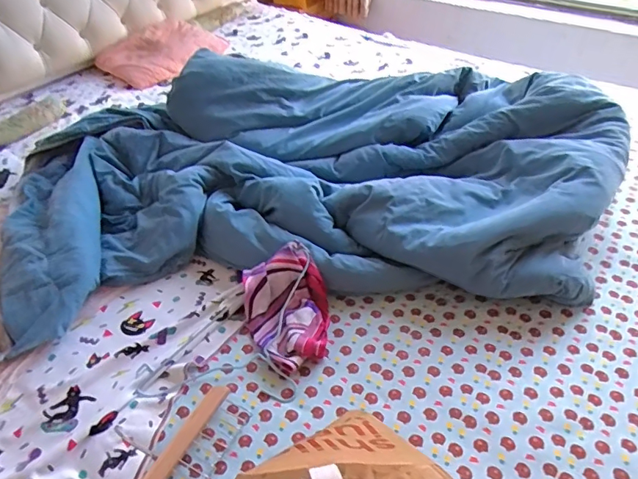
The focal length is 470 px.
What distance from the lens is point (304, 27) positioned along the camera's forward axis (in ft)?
6.492

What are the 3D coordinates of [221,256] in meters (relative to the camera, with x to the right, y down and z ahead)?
(-0.214, 0.038, 1.046)

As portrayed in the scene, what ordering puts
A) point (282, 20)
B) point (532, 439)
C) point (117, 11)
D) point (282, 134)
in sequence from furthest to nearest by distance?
point (282, 20)
point (117, 11)
point (282, 134)
point (532, 439)

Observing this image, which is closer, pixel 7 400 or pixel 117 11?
pixel 7 400

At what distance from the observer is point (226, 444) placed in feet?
2.459

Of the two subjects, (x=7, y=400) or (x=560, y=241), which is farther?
(x=560, y=241)

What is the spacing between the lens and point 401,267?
940 millimetres

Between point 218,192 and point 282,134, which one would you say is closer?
point 218,192

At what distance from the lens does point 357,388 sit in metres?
0.811

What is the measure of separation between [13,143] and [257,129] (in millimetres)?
792

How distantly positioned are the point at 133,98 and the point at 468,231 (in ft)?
4.208

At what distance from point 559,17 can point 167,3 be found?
5.548 feet

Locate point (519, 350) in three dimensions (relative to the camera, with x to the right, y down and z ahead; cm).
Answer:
(35.9, 19.9, 84.6)

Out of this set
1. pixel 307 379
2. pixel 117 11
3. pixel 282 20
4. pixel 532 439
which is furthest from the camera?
pixel 282 20

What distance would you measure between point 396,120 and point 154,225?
63.9 cm

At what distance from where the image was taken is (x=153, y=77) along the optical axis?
1.695 metres

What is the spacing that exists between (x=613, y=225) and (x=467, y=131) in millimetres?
397

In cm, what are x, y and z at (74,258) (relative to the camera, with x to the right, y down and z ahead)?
(-48.6, 3.7, 95.0)

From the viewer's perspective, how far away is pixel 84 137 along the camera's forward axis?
3.964 ft

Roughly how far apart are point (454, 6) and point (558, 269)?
186.2cm

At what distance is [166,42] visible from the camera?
172.9 centimetres

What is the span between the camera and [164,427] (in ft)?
2.530

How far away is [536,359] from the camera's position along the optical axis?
2.717 ft
